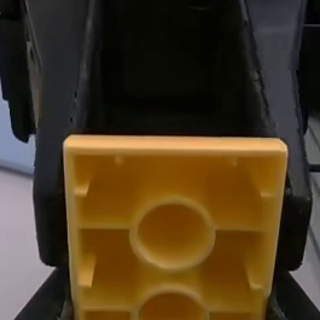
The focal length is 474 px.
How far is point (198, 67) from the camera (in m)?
0.14
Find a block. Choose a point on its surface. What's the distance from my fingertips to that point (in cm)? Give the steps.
Where the fingertips would meet: pixel (157, 284), depth ≈ 9.5 cm
Block: pixel (170, 273), depth ≈ 6.9 cm
Forward = object depth − fingertip depth = 6.9 − 9.5 = -2.6 cm
Right of the fingertips ≈ 0.2 cm
Down from the fingertips ≈ -1.1 cm
Straight-line distance = √(forward² + right² + down²) = √((-2.6)² + 0.2² + (-1.1)²) = 2.8 cm
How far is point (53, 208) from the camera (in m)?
0.07
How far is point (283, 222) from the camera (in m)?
0.07
